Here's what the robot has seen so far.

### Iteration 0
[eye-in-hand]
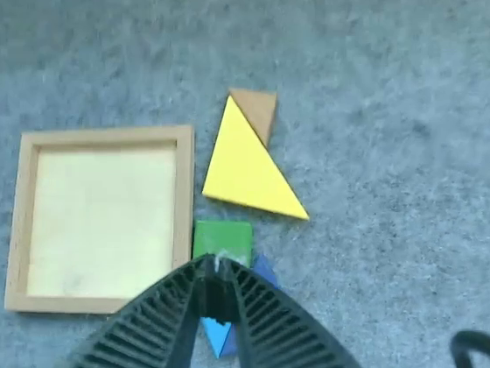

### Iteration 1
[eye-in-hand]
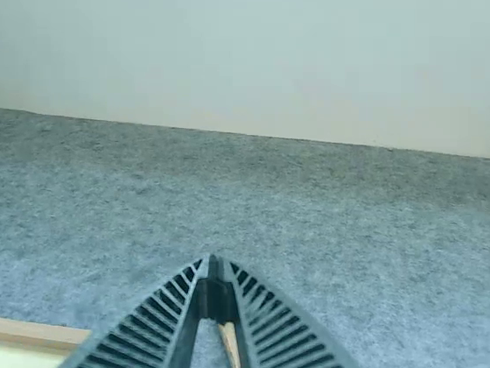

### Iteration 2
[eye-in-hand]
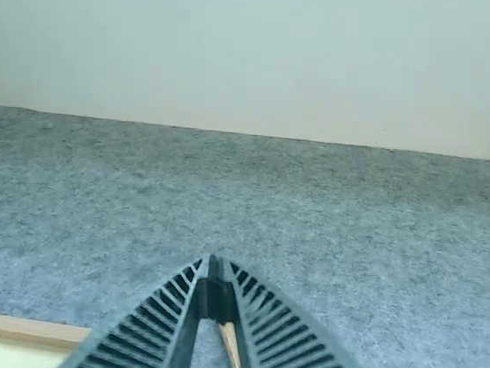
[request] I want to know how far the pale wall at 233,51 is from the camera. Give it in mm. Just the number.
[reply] 418
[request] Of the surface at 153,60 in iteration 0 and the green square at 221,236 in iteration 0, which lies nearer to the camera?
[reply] green square at 221,236 in iteration 0
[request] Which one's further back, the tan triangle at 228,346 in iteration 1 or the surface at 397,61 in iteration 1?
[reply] surface at 397,61 in iteration 1
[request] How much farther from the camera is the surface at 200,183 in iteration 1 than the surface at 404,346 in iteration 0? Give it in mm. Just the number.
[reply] 150
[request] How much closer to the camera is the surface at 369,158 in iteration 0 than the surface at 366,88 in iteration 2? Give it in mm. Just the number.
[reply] 174
